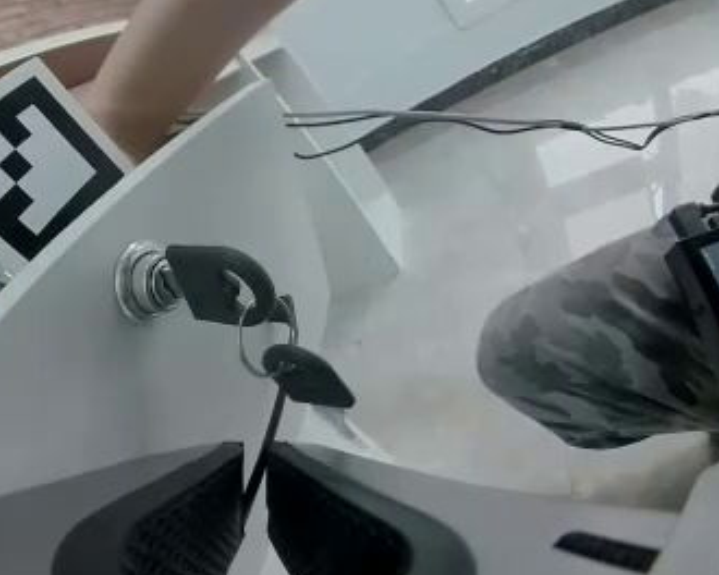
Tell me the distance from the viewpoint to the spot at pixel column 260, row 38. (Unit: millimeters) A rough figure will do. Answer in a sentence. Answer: From the viewpoint of this photo, the spot at pixel column 260, row 38 is 677 millimeters away.
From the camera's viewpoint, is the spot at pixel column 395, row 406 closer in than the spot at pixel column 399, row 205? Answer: Yes
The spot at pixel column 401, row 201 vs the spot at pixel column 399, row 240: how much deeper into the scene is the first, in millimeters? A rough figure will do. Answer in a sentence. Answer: Seen from the camera, the spot at pixel column 401, row 201 lies further off than the spot at pixel column 399, row 240 by about 184 millimeters.
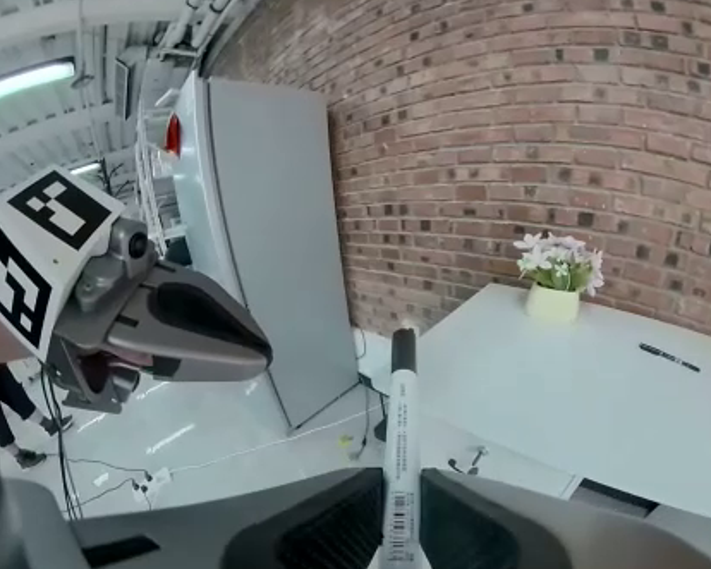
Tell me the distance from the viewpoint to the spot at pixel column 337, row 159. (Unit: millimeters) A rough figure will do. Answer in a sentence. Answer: From the viewpoint of this photo, the spot at pixel column 337, row 159 is 1258 millimeters away.
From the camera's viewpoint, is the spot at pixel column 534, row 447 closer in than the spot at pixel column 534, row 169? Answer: Yes
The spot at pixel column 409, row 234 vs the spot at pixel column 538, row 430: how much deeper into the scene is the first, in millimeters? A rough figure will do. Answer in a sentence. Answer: Seen from the camera, the spot at pixel column 409, row 234 lies further off than the spot at pixel column 538, row 430 by about 820 millimeters.
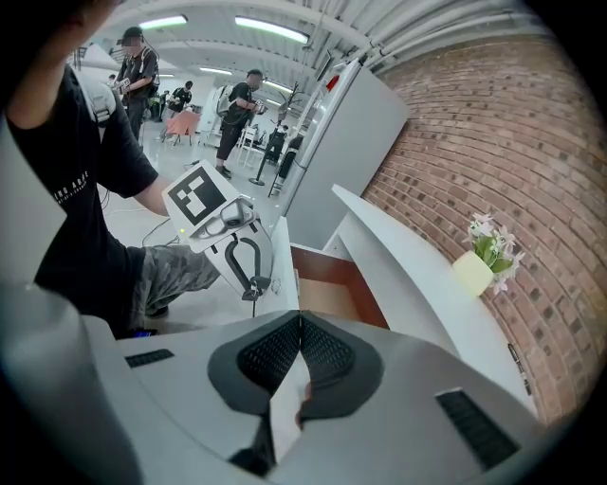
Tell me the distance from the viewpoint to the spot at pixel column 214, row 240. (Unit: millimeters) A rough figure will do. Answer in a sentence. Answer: From the viewpoint of this photo, the spot at pixel column 214, row 240 is 185 millimeters away.
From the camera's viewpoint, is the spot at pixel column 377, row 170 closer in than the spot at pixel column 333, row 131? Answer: No
